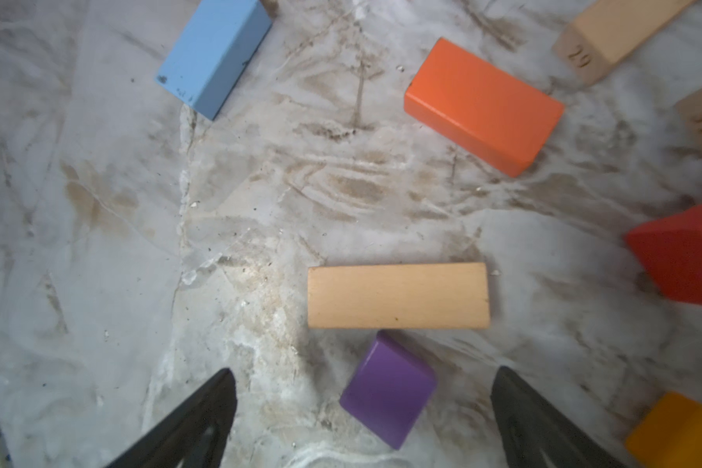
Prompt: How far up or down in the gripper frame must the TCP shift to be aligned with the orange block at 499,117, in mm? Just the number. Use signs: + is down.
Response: -78

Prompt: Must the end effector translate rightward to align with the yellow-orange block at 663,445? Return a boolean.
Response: True

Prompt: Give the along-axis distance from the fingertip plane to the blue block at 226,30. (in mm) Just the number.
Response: 98

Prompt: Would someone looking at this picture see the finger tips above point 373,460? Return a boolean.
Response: True

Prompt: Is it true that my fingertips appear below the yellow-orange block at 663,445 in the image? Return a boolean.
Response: False

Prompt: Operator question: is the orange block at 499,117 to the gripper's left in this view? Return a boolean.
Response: False

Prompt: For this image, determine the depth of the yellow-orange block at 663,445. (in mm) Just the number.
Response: 95

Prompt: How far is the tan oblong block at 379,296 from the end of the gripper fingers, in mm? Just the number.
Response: 31

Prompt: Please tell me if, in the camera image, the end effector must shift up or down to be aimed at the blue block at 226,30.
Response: up

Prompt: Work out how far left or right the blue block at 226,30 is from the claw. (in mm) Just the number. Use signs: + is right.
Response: -67

